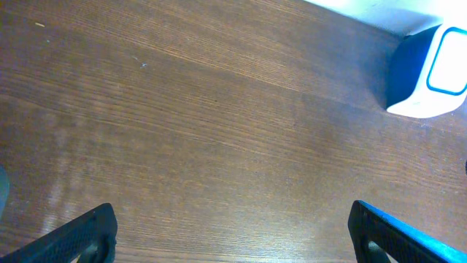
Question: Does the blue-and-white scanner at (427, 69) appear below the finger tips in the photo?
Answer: no

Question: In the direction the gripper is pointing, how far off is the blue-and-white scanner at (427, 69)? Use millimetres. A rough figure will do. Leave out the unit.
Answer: 261

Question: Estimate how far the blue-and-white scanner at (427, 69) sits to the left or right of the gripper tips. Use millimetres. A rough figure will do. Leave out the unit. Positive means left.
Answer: -270

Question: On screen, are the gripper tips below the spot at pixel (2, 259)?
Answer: no

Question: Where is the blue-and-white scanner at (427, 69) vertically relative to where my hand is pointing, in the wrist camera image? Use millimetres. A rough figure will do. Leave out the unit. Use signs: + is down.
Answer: -6

